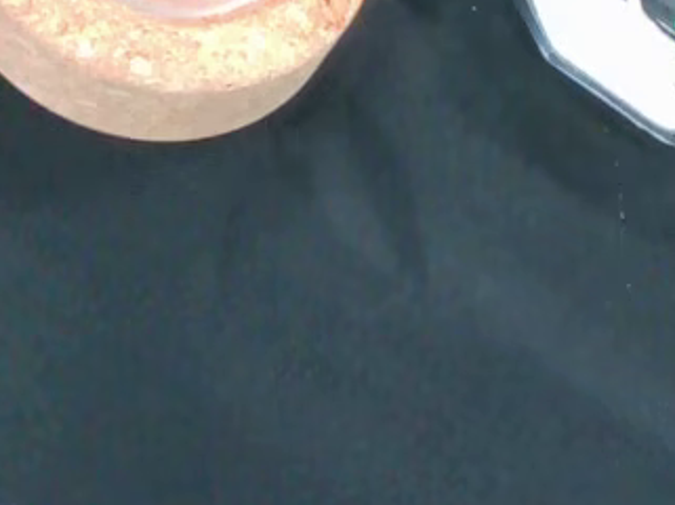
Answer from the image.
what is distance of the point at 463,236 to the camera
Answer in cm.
27.1 cm
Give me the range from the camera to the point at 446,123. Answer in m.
0.276 m
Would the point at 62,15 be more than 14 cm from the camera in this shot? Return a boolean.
true
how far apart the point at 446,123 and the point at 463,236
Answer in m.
0.026 m
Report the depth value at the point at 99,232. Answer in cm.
24.8 cm
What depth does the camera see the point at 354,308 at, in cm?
26.0 cm
